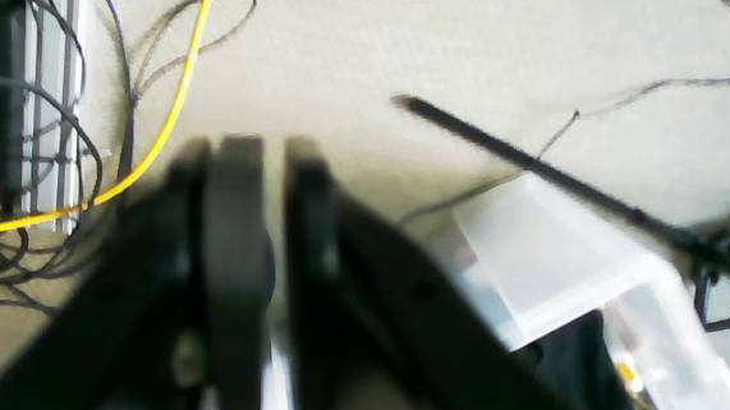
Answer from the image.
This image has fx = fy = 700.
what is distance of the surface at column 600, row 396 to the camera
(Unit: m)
About 0.826 meters.
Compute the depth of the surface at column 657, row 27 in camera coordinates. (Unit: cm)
That's 85.7 centimeters.
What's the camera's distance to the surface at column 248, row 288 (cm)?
It's roughly 9.0 centimeters from the lens.
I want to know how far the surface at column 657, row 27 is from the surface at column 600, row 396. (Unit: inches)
16.7 inches
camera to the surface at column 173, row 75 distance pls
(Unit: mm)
It's roughly 794 millimeters from the lens.
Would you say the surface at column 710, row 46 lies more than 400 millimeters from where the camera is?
Yes
